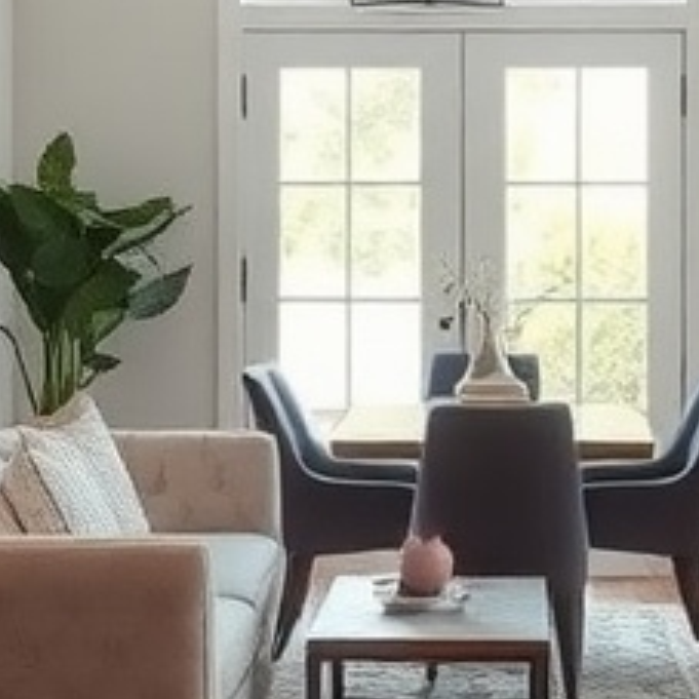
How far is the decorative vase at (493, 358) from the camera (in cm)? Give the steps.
Edge pixels: (483, 306), (483, 407)
Actual span ≈ 28.8 cm
Apparent span = 407 - 306 = 101 px
Focal length ≈ 2590 px
Distance = focal length · actual span / apparent span = 2590 · 28.8 / 101 = 738.5 cm
